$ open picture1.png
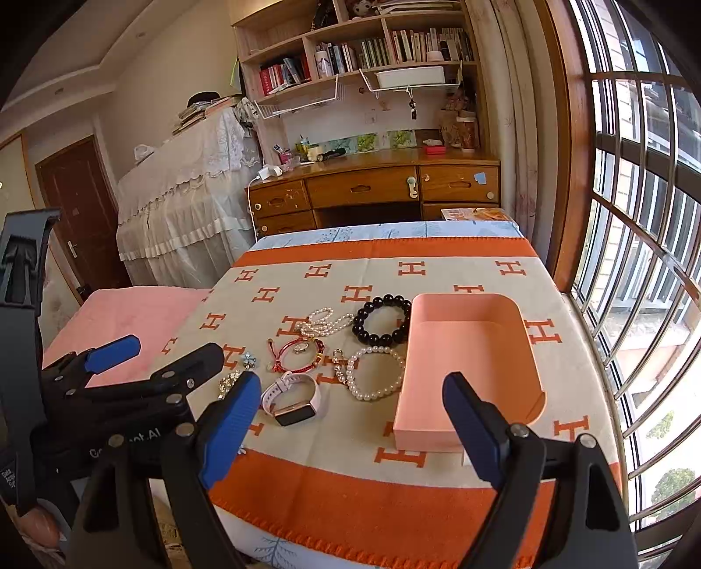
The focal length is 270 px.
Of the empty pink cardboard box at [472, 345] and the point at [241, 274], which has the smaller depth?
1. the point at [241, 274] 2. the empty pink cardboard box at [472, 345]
2. the empty pink cardboard box at [472, 345]
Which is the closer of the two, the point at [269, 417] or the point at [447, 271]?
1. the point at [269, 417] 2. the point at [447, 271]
1. the point at [269, 417]
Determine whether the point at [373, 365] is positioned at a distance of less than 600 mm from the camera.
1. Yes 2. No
1. Yes
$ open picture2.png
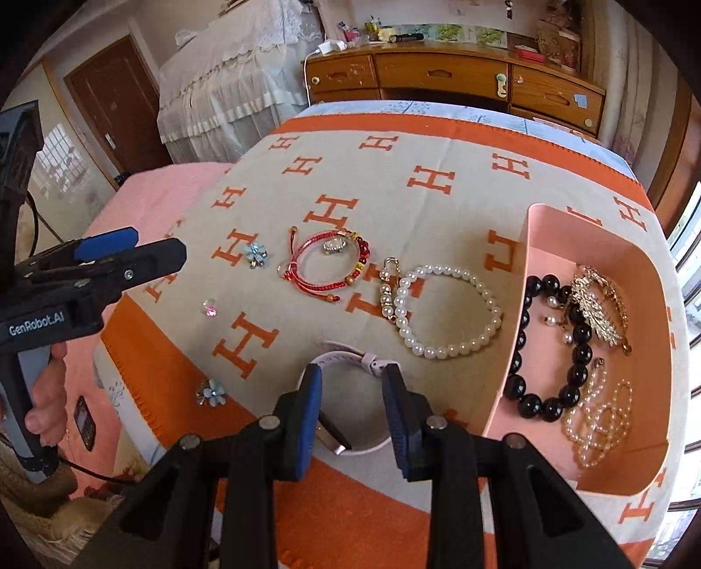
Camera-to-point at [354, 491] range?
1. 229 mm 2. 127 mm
2. 127 mm
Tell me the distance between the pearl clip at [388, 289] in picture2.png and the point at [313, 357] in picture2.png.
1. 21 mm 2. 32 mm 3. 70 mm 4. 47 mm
3. 70 mm
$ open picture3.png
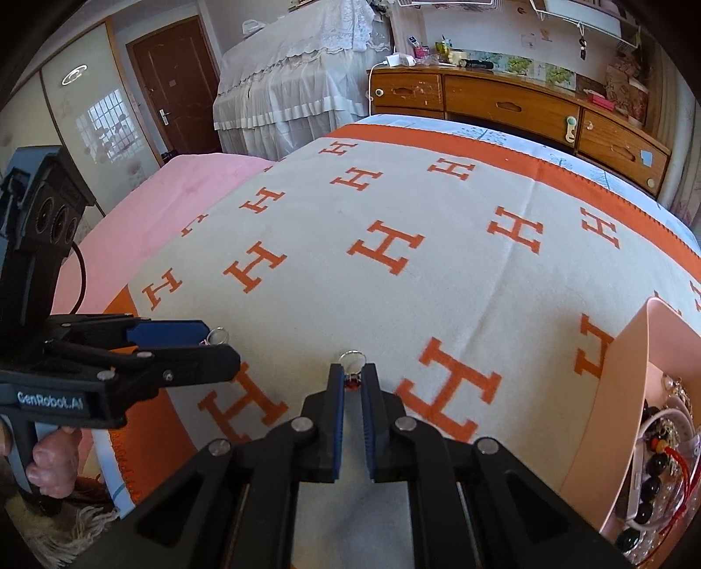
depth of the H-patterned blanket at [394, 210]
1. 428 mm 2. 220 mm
2. 220 mm
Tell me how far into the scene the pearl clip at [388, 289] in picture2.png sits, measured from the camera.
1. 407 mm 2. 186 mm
2. 186 mm
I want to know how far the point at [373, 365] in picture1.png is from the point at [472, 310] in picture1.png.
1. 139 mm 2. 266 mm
1. 139 mm
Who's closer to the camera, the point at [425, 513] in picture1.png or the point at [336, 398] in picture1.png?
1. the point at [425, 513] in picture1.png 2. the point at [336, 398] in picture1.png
1. the point at [425, 513] in picture1.png
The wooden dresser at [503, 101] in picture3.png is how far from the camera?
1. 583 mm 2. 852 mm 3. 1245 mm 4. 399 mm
1. 583 mm
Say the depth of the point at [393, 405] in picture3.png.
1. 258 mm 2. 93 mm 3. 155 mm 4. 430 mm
2. 93 mm
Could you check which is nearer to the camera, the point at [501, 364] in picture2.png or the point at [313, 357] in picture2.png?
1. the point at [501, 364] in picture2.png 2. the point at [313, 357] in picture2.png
1. the point at [501, 364] in picture2.png
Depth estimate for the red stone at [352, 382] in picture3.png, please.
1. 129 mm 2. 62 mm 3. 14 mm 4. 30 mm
1. 129 mm
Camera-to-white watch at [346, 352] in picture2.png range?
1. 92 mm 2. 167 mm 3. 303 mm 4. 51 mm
2. 167 mm
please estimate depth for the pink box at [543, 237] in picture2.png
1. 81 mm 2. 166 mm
2. 166 mm
